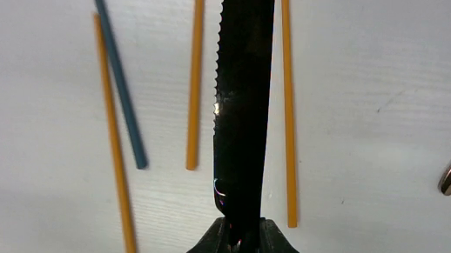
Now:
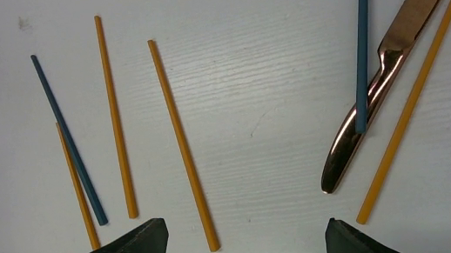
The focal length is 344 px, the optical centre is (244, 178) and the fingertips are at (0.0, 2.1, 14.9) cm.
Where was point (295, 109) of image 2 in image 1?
[440, 96]
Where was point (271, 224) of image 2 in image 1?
[366, 211]
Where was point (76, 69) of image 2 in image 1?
out of view
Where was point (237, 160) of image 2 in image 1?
[350, 134]
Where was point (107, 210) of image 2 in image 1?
[152, 154]
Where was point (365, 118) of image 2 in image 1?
out of view
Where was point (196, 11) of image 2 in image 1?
out of view
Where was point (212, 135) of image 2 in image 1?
[329, 98]
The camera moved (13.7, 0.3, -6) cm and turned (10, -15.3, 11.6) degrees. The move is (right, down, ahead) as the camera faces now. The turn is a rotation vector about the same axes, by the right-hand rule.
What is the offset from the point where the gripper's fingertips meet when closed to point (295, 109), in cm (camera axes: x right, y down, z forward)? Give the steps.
In image 1: (440, 96)
Lens distortion: small
Without the rotation = (440, 96) rotated by (-10, 15.3, -11.6) degrees = (555, 93)
Shift in x = 555 - 295 = 260 px
Pixels from centre = 555 - 244 = 311 px
Depth = (focal length * move right - pixels from centre * move ahead) / shift = (344 * 13.7 - 311 * (-6)) / 260 = (4712.8 - (-1866)) / 260 = 6578.8 / 260 = 25.3 cm
Right of the camera = (x - centre x) * depth / focal length = (295 - 244) * 25.3 / 344 = 3.8 cm
Down from the camera = (y - centre y) * depth / focal length = (109 - 178) * 25.3 / 344 = -5.1 cm
Offset = (right, down, depth) - fingertips = (3.8, -5.1, 25.3) - (0.0, 2.1, 14.9) = (3.8, -7.2, 10.4) cm
Between the fingers? no
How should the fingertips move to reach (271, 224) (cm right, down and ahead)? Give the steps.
In image 1: (366, 211)
Lens distortion: small
Without the rotation = (366, 211) rotated by (-10, 15.3, -11.6) degrees = (501, 242)
Shift in x = 501 - 271 = 230 px
Pixels from centre = 501 - 244 = 257 px
Depth = (focal length * move right - pixels from centre * move ahead) / shift = (344 * 13.7 - 257 * (-6)) / 230 = (4712.8 - (-1542)) / 230 = 6254.8 / 230 = 27.2 cm
Right of the camera = (x - centre x) * depth / focal length = (271 - 244) * 27.2 / 344 = 2.1 cm
Down from the camera = (y - centre y) * depth / focal length = (224 - 178) * 27.2 / 344 = 3.6 cm
Offset = (right, down, depth) - fingertips = (2.1, 3.6, 27.2) - (0.0, 2.1, 14.9) = (2.1, 1.5, 12.3) cm
Between the fingers? no
